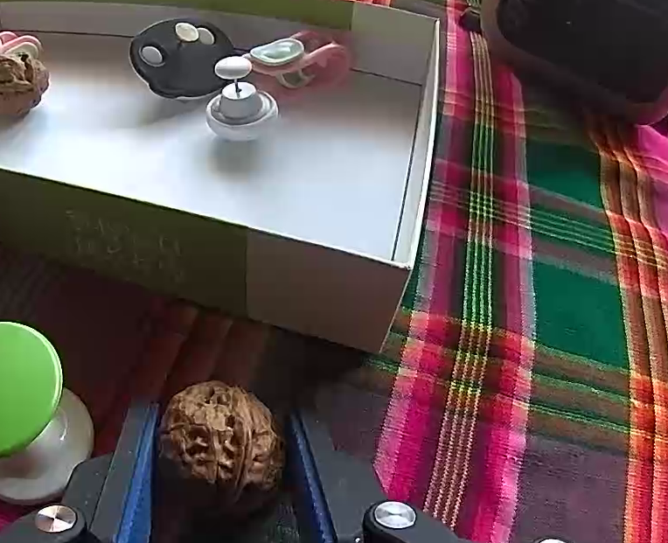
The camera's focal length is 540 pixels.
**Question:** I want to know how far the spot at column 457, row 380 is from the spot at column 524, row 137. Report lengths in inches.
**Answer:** Looks like 5.2 inches.

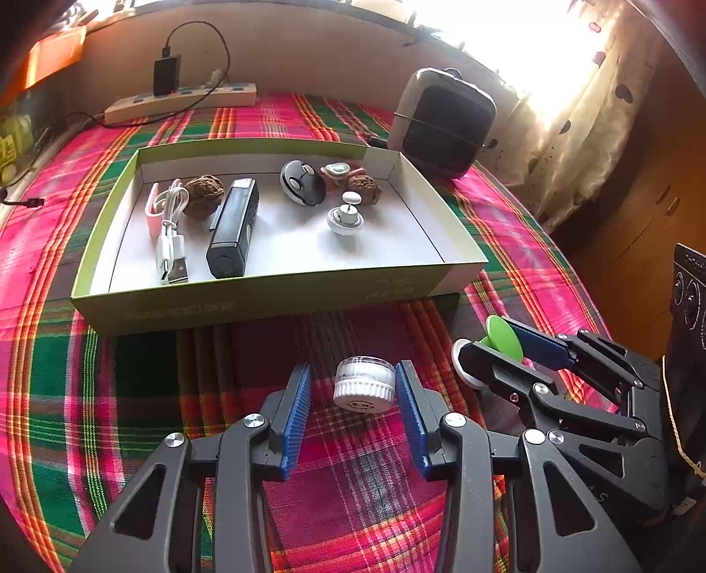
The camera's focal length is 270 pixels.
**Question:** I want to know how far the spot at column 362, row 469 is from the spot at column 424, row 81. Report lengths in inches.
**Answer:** Looks like 13.8 inches.

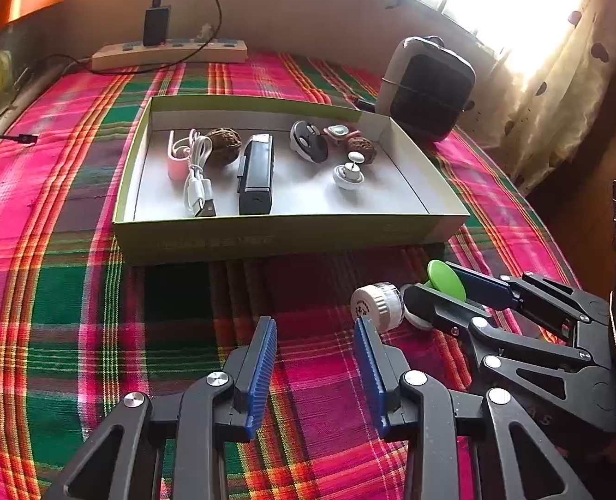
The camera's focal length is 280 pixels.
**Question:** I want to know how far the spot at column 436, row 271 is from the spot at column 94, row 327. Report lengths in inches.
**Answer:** Looks like 7.6 inches.

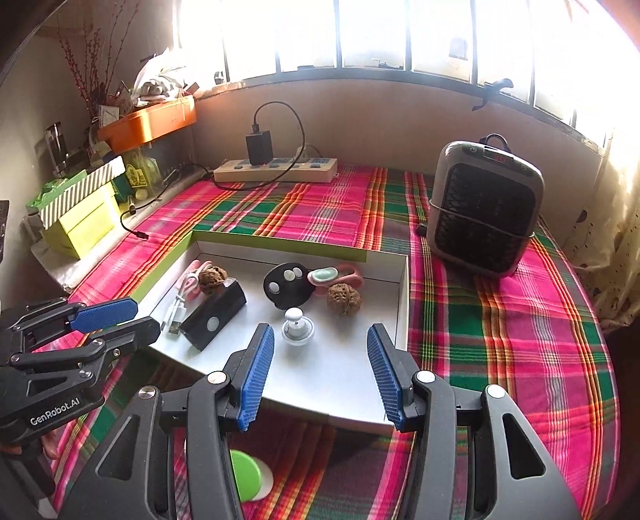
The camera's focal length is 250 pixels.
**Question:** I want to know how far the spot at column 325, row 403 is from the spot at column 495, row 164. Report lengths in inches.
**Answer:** Looks like 9.7 inches.

